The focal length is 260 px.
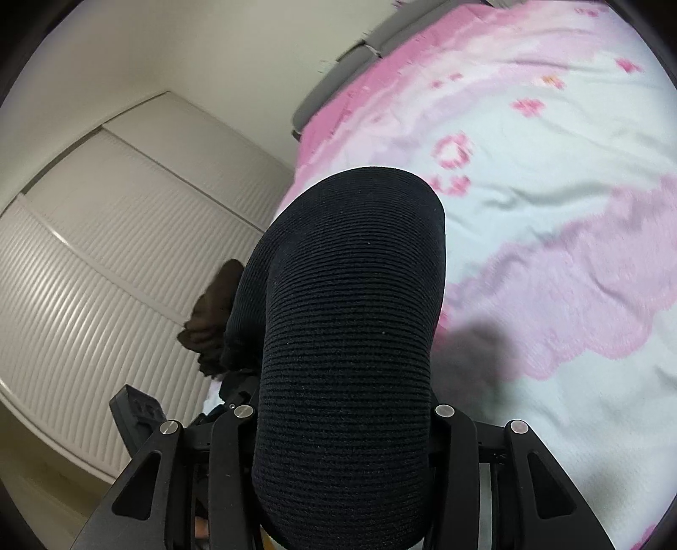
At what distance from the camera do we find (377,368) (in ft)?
0.200

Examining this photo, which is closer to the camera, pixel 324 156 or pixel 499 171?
pixel 499 171

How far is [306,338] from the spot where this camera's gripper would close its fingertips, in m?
0.070

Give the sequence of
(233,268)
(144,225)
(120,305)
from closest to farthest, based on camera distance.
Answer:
1. (233,268)
2. (120,305)
3. (144,225)

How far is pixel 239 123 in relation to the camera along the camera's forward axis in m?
1.972

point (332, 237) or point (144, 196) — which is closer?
point (332, 237)

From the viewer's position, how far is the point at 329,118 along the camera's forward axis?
4.190ft

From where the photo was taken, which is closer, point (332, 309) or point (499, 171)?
point (332, 309)

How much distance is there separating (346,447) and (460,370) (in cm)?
18.4

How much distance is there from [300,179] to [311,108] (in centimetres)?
93.6

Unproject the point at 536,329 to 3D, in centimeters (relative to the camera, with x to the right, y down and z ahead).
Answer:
(15.1, 2.9, 16.0)

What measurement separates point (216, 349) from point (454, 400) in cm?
51.4

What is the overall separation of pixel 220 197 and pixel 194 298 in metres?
0.816

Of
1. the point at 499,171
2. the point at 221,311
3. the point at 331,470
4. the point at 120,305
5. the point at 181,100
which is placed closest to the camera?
the point at 331,470

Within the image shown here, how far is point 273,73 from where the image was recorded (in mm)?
1589

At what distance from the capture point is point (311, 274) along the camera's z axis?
7.3cm

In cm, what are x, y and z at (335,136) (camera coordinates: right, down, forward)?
(-3.3, -76.7, 112.4)

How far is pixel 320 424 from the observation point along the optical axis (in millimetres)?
53

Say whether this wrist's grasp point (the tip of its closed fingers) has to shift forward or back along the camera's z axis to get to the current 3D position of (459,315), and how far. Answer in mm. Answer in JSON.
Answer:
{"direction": "forward", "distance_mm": 100}

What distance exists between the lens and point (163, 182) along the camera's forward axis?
4.493ft

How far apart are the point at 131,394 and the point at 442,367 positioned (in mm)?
300

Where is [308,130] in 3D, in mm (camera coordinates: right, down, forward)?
(-215, -1028, 1433)

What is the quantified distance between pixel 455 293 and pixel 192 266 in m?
1.490

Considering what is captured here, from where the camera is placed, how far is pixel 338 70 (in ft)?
4.552

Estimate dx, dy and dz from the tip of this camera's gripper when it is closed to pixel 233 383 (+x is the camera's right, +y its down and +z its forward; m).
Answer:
(-0.097, 0.044, 0.076)

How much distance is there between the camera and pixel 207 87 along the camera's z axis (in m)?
1.644

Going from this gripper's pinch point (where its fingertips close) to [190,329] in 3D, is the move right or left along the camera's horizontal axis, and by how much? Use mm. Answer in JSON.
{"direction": "left", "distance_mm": 401}
